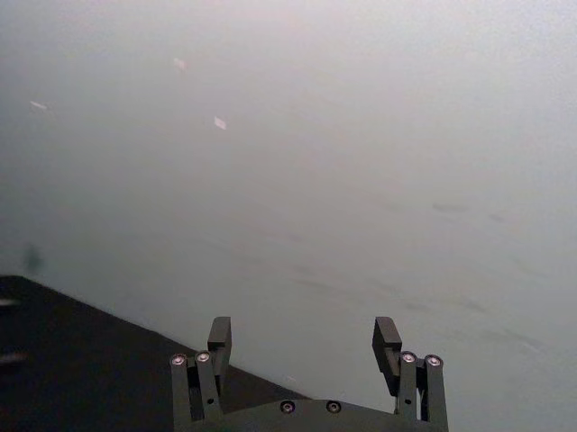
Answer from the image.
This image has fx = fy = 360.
Seen from the camera, pixel [546, 269] lies at a depth of 0.351 m.
Seen from the camera, pixel [389, 165] lies at a depth of 0.404 m.
Seen from the camera, pixel [128, 49] lies at a depth of 0.556 m.
Seen from the camera, pixel [527, 125] lies at a depth of 0.340 m.
Seen from the camera, pixel [173, 74] lies at a depth of 0.523 m.
Seen from the camera, pixel [161, 119] lies at a depth of 0.545 m.
Pixel [225, 68] sits 0.482 m from the camera.
